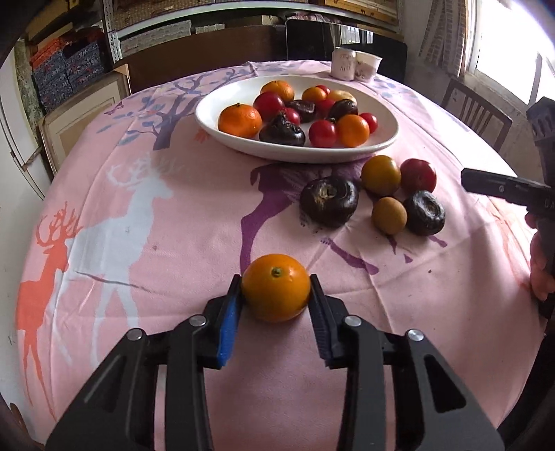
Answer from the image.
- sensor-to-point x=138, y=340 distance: 6.1 cm.
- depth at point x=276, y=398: 8.9 cm.
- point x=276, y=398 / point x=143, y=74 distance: 129.2 cm.
